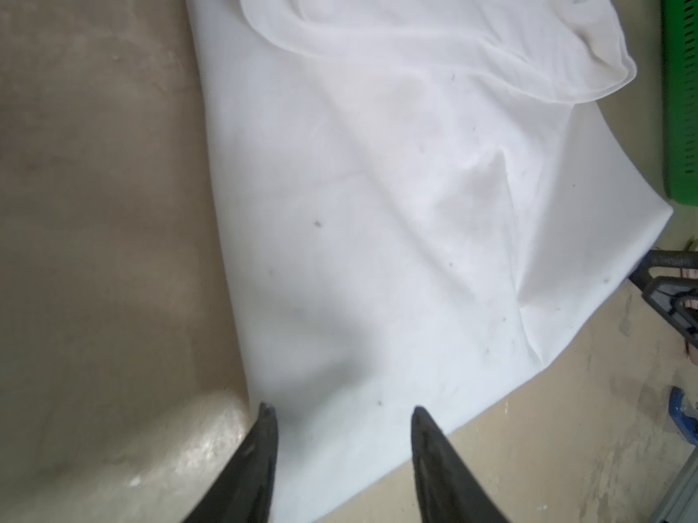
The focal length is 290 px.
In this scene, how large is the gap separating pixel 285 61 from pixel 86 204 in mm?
76

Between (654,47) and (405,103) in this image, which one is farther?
(654,47)

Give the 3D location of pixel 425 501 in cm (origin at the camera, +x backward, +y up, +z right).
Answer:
(-8.4, -6.3, 2.1)

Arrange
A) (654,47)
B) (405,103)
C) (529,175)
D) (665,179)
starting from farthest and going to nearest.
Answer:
(665,179) > (654,47) > (529,175) > (405,103)

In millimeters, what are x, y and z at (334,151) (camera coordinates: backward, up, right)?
(-103, 36, -5)

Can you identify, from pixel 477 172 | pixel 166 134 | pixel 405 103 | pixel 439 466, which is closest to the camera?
pixel 439 466

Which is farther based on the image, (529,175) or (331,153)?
(529,175)

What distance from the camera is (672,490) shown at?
41.1 centimetres

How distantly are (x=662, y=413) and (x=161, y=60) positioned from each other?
0.592 metres

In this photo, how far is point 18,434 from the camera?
84 millimetres

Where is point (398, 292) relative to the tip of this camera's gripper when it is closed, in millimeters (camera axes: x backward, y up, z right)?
(-23, 37, 22)

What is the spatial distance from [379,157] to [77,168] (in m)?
0.098

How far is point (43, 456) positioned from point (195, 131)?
0.104 m

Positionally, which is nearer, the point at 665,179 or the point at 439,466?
the point at 439,466

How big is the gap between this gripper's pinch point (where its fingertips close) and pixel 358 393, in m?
0.025

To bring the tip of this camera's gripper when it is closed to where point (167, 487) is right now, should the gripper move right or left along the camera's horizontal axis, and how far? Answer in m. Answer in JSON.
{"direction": "left", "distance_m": 0.062}

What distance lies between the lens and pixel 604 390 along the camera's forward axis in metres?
0.287

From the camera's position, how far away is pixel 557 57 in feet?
0.539

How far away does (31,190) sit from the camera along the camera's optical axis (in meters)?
0.082

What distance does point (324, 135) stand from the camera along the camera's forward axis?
0.102 metres

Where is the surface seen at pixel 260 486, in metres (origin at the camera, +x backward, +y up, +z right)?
(-0.076, -0.053, -0.023)

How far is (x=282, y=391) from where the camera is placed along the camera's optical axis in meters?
0.108

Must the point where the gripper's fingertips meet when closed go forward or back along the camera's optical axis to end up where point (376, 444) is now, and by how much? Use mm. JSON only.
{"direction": "forward", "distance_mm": 31}

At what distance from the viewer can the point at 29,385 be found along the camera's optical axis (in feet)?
0.278

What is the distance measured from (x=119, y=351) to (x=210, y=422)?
3.9 centimetres

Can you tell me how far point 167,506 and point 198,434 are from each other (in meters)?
0.024

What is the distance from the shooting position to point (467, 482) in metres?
0.065
